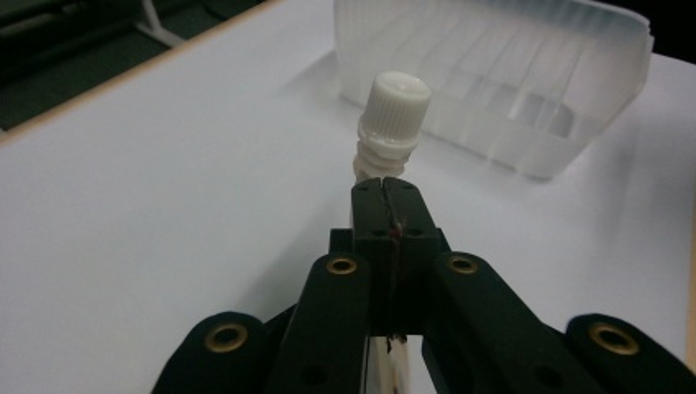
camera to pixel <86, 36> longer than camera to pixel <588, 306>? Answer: yes
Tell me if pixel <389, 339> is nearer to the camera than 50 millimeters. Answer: no
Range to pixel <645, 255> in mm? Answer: 254 millimeters
